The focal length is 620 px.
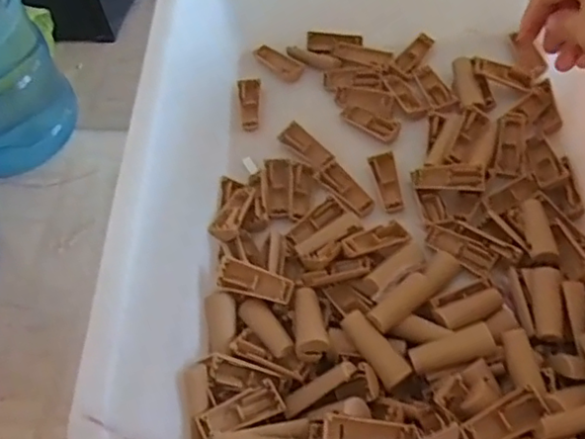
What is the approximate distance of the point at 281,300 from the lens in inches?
15.97

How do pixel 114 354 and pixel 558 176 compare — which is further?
pixel 558 176

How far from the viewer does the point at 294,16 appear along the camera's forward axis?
53.2 cm

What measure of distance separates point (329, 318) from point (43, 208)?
85.3 centimetres

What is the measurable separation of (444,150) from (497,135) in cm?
4.3

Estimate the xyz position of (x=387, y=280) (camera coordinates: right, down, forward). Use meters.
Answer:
(0.062, 0.040, 0.405)

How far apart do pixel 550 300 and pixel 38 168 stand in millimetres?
997

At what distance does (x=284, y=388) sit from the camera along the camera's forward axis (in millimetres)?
385

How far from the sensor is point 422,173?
461 millimetres

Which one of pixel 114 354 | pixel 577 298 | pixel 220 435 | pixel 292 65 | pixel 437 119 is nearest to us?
pixel 114 354

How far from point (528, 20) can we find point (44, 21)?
42.74 inches

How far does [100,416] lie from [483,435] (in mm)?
195

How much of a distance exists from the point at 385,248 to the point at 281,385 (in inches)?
4.77

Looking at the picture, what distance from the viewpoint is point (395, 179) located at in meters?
0.464

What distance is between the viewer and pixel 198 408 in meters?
0.366

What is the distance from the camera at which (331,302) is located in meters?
0.414

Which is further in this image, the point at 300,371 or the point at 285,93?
the point at 285,93

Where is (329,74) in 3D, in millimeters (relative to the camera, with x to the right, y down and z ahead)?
(31, -122, 526)

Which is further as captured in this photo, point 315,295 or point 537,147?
point 537,147

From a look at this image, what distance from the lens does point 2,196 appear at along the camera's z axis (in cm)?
110.9

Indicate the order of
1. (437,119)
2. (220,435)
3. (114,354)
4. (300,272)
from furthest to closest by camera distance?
(437,119) > (300,272) > (220,435) > (114,354)

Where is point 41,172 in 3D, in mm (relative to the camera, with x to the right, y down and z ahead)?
(-456, -85, 1145)

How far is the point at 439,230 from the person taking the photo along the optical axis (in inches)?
17.20
